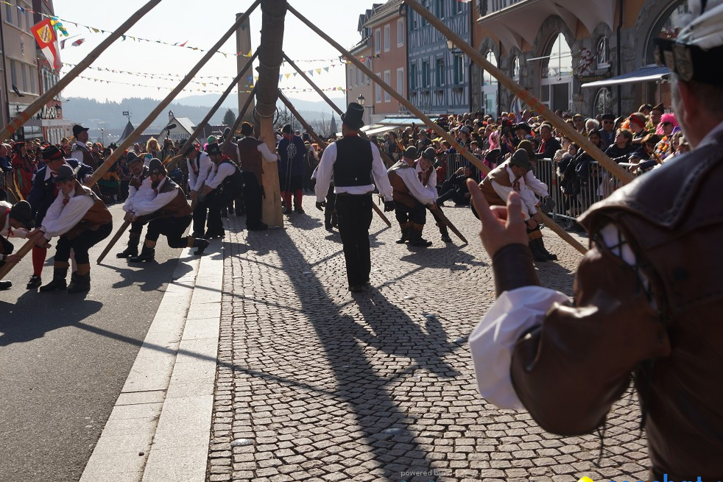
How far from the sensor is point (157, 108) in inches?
400

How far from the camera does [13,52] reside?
1550 inches

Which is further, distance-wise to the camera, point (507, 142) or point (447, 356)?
point (507, 142)

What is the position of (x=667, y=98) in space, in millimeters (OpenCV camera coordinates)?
(6699, -3128, 17463)

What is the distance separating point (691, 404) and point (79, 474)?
338 cm

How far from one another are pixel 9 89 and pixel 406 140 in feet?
83.1

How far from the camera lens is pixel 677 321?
1.39 m

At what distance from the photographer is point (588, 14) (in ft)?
70.0

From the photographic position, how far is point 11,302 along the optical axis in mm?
8670

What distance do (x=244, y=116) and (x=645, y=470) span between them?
41.4ft

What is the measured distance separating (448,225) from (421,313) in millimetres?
4729

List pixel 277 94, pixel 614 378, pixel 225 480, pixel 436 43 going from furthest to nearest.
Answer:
pixel 436 43 → pixel 277 94 → pixel 225 480 → pixel 614 378

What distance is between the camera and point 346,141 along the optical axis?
8.92 metres

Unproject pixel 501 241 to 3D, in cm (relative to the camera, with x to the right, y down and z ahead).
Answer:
(30, 0, 172)

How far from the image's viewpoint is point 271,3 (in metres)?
9.79

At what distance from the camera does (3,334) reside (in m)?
7.18

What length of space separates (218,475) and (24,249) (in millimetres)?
5748

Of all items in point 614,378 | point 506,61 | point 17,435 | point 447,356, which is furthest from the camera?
point 506,61

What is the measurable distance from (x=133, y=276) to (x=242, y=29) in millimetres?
10169

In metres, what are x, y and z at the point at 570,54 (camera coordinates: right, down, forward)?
(6.11, -5.47, 23.29)

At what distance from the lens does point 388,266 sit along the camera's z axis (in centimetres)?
1006

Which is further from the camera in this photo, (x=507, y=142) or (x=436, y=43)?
(x=436, y=43)

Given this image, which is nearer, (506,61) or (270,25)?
(270,25)
